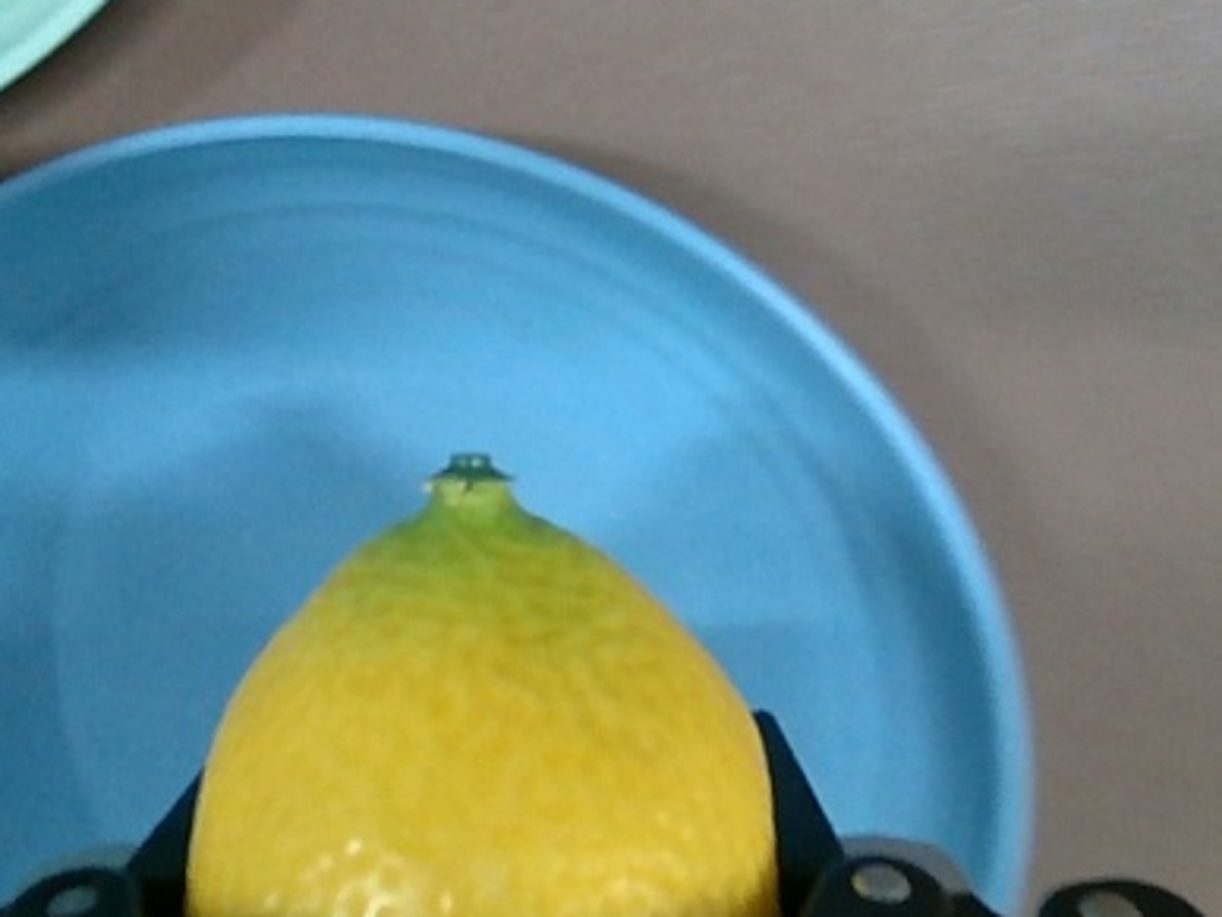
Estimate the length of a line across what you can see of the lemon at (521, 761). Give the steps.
Actual size ≈ 5.4 cm
Edges: (209, 761), (763, 761)
Size in pixels = 763 - 209 = 554 px
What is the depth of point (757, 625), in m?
0.179
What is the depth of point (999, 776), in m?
0.173
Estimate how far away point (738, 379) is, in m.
0.171
